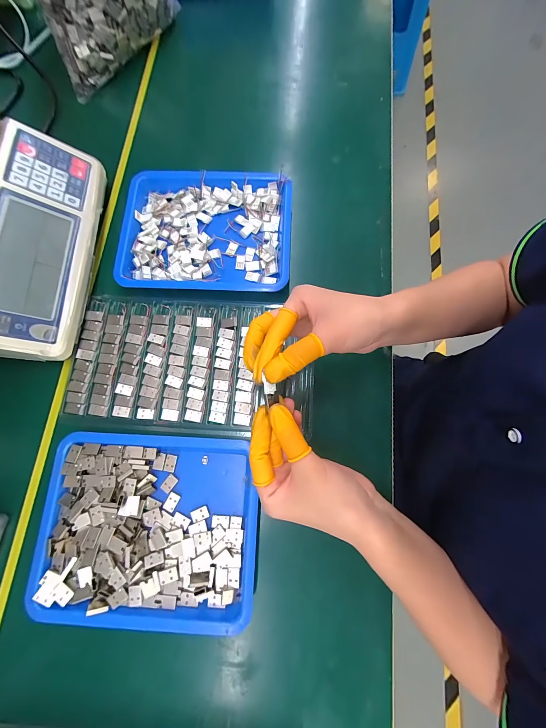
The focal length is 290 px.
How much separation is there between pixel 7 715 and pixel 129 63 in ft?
2.815

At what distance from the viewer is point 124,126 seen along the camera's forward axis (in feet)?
1.673

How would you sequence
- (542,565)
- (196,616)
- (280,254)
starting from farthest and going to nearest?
(280,254) → (196,616) → (542,565)

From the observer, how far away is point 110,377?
340 mm

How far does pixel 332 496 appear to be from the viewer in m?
0.208

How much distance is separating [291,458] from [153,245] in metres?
0.322

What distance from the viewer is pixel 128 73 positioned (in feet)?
1.579

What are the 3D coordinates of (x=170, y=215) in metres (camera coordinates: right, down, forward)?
(-0.141, -0.204, 0.392)

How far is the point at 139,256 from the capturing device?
14.35 inches

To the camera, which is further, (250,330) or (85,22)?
(85,22)

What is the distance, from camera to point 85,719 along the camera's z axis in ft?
0.895

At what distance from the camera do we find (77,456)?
302 mm

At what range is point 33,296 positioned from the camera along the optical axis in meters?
0.323

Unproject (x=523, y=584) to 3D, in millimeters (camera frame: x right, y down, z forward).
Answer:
(166, 146, 189)

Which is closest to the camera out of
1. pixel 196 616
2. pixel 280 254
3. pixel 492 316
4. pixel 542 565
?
pixel 542 565

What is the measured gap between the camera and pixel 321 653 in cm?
28.1

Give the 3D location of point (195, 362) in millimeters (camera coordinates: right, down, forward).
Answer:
(-92, -2, 343)

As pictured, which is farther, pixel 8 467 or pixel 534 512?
pixel 8 467

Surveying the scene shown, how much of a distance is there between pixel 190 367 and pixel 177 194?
246 millimetres

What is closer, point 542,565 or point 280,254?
point 542,565

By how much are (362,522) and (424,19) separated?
225.0 cm

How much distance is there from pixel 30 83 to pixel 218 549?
0.761m

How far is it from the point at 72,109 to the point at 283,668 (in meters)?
0.817
